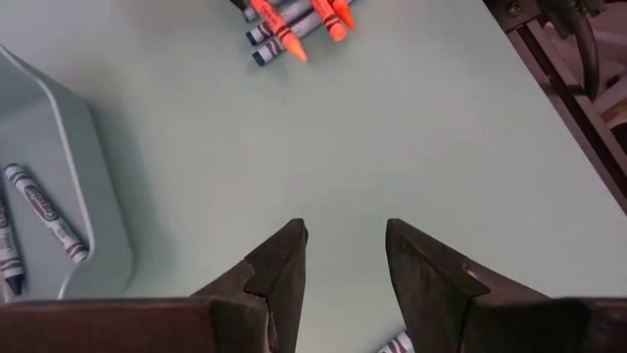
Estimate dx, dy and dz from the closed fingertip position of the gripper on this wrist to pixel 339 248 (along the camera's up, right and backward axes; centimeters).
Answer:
(-2.1, 0.3, -7.2)

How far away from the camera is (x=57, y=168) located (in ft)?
0.662

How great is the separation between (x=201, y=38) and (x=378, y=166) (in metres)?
0.142

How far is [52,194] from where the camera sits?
0.657 feet

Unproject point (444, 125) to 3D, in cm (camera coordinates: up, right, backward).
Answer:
(3.2, 7.5, -18.6)

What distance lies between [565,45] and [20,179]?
0.342 m

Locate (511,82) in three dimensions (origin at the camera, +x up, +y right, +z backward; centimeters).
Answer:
(5.7, 11.5, -18.5)

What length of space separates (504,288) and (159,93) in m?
0.215

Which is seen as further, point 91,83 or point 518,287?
point 91,83

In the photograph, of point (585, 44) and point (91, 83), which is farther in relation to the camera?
point (91, 83)

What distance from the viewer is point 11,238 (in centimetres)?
19.5

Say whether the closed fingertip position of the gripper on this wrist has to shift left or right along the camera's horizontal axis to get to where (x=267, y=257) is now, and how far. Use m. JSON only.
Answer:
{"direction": "left", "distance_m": 0.022}

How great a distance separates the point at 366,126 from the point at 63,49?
0.215 meters

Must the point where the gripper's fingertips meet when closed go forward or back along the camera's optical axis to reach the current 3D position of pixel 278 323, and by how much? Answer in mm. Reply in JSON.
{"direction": "back", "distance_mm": 43}

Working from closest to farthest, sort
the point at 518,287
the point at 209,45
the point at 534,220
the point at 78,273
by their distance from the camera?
the point at 518,287, the point at 78,273, the point at 534,220, the point at 209,45

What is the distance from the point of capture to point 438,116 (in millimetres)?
187

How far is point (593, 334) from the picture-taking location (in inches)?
1.41

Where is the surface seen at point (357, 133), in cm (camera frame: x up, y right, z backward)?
(2.7, 2.4, -19.0)

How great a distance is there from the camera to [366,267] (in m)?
0.179

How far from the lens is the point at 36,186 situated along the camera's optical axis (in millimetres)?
201

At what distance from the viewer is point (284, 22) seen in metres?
0.191

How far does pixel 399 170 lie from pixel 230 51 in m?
0.131

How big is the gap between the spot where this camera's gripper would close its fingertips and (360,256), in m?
0.076

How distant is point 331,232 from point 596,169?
0.151 meters

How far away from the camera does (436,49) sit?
0.192 m

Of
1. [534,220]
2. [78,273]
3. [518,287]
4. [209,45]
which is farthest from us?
[209,45]
